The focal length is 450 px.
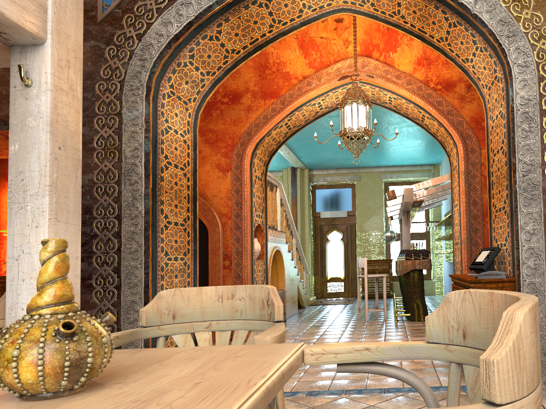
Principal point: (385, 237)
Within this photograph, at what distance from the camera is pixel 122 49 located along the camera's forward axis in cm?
456

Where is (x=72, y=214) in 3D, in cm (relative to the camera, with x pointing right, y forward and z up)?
(-172, 252, 12)

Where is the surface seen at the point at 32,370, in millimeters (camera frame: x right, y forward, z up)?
(-681, 891, -263)

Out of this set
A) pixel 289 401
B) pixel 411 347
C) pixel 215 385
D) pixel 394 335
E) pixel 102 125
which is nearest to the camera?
pixel 215 385

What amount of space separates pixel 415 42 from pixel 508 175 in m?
3.98

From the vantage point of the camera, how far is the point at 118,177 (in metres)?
4.51

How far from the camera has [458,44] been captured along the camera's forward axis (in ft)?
16.9

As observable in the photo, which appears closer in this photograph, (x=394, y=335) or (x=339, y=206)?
(x=394, y=335)

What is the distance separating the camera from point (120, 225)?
14.7 feet

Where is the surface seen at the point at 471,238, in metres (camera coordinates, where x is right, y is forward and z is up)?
(1.48, 7.59, -0.02)

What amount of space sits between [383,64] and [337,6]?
2.19 m

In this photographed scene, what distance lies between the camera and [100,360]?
986 mm

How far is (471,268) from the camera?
5169 mm

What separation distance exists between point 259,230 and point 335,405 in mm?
5165

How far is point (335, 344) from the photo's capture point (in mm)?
1434

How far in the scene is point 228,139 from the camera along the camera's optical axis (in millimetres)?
7757

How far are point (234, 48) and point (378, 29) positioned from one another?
2.86 meters

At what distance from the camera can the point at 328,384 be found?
4.67 metres

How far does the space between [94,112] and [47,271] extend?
4384 millimetres

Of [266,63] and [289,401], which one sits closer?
[289,401]

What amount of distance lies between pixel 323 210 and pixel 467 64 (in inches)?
425

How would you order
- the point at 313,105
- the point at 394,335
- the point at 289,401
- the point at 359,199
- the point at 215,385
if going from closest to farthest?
the point at 215,385 < the point at 289,401 < the point at 394,335 < the point at 313,105 < the point at 359,199

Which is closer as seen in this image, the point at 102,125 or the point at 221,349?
the point at 221,349
